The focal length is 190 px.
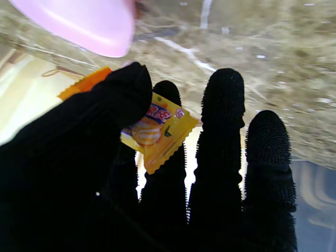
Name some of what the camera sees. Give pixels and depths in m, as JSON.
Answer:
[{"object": "yellow-orange wrapped candy", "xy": [157, 131], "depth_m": 0.100}]

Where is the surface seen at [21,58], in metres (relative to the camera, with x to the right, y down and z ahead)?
(-0.354, -0.162, 0.439)

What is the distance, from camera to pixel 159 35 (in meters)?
0.23

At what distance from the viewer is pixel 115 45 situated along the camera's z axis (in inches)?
9.55

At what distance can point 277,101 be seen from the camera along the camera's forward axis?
0.28m

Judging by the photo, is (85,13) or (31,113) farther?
(31,113)

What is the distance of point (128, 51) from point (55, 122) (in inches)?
9.72

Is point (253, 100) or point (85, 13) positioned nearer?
point (85, 13)

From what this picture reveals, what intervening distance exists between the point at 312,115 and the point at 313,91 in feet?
0.24

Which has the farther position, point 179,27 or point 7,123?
point 7,123

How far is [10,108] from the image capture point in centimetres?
39.9

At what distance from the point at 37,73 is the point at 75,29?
0.30 meters

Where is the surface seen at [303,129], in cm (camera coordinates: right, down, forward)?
(23.4, 0.6, 34.6)

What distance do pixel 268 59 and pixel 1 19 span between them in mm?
410

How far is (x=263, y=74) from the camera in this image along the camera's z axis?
0.769ft

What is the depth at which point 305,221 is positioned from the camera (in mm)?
533

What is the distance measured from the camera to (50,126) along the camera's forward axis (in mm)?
61

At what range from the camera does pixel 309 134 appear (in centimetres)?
35.5
